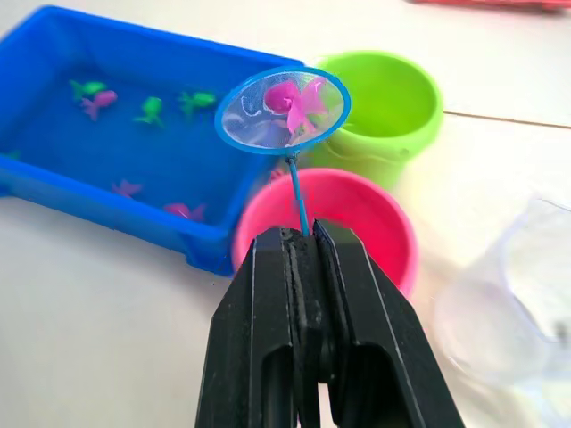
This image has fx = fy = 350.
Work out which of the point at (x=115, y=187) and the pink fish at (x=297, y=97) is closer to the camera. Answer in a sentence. In this photo, of the point at (x=115, y=187) and the pink fish at (x=297, y=97), the one closer to the camera is the pink fish at (x=297, y=97).
